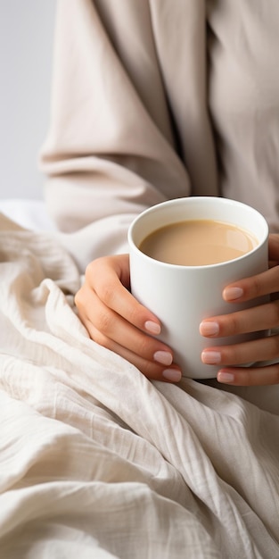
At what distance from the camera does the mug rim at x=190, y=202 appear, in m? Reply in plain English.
Along the camera's viewing axis, the mug rim at x=190, y=202 is 0.713 meters out.
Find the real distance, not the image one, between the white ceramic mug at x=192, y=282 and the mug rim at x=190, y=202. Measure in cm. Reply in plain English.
Measured point to point, the white ceramic mug at x=192, y=282 and the mug rim at x=190, y=202 are 8.0 centimeters apart.
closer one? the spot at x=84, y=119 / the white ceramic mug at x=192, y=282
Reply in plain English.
Measured from the camera, the closer of the spot at x=84, y=119 and the white ceramic mug at x=192, y=282 is the white ceramic mug at x=192, y=282.
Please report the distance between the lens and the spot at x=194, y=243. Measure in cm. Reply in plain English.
From where the picture was taken, the spot at x=194, y=243 is about 69.4 centimeters away.
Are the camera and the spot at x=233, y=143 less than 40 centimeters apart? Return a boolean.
False
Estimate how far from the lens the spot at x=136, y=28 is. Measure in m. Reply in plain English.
From where the picture was taken, the spot at x=136, y=28 is about 0.868 meters away.
